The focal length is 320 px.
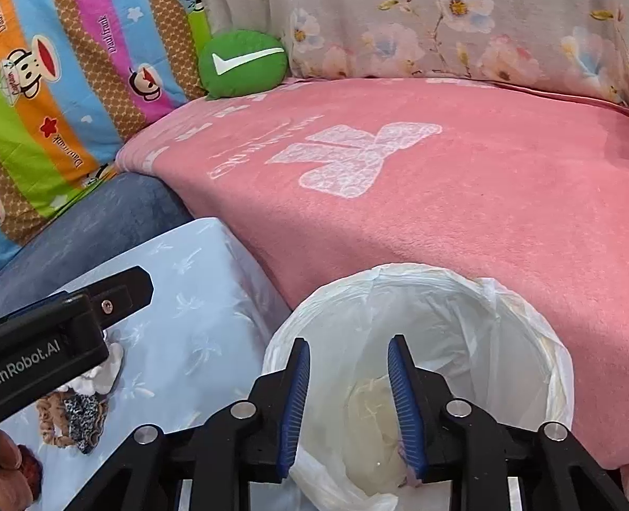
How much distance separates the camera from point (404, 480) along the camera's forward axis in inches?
11.56

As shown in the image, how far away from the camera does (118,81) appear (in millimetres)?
851

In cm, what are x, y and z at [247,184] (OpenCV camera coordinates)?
(-10.5, -11.1, 49.5)

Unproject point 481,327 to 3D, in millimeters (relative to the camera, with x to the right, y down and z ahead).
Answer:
(168, 72, 294)

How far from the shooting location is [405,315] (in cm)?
34.6

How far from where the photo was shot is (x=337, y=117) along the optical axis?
650 mm

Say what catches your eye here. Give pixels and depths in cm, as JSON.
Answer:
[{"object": "white liner", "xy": [451, 294], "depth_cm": 30.7}]

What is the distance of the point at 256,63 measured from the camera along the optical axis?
1067 mm

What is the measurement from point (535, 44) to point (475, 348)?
73.9 centimetres

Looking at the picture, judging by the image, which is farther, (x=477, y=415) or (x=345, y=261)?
(x=345, y=261)

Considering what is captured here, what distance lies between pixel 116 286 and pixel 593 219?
433 mm

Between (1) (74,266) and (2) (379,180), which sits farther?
(1) (74,266)

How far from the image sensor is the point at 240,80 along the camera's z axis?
108.7 cm

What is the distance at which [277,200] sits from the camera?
44.6cm

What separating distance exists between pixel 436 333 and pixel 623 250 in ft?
0.797

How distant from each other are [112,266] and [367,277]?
448mm

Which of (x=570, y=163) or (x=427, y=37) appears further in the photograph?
(x=427, y=37)

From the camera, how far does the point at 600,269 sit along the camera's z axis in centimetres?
22.5
